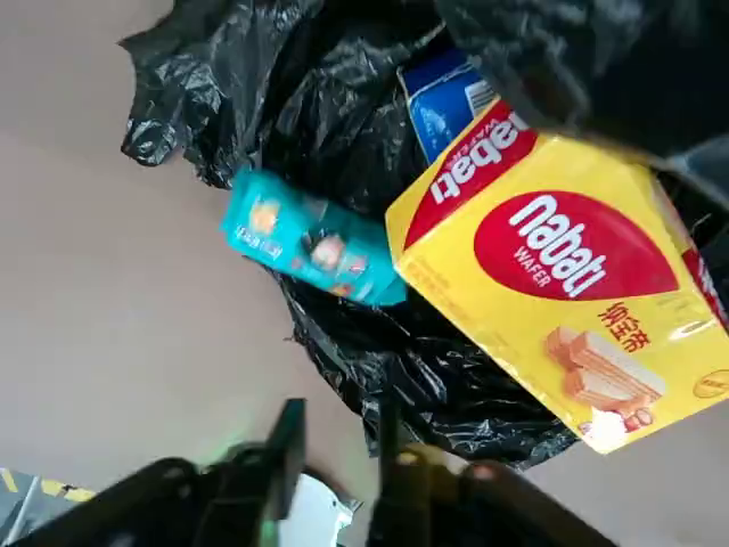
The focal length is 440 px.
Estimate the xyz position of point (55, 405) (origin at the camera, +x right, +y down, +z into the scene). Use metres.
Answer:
(-0.344, 0.139, 0.484)

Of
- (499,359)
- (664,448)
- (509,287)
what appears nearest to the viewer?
(509,287)

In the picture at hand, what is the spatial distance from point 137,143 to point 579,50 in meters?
0.246

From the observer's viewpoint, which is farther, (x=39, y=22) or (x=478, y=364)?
(x=478, y=364)

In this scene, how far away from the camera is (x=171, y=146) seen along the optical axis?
263 millimetres

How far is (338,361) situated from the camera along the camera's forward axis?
294mm

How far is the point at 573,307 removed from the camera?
0.651 ft

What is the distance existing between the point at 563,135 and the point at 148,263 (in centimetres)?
30.3

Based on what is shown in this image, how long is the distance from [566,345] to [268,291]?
0.217 metres

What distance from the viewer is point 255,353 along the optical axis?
393 mm

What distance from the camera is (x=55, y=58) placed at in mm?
244

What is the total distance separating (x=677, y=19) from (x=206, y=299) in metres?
0.332

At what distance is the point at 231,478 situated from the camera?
10.1cm

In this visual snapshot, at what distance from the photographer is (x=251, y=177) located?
22.6cm

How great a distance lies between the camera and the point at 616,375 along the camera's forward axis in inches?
8.88

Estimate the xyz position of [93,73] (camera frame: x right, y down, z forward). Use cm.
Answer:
(-15.4, -11.7, 24.8)

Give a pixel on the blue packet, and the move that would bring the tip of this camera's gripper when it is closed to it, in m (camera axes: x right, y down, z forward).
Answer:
(449, 97), offset (0.041, -0.123, 0.019)

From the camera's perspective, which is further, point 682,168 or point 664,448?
point 664,448
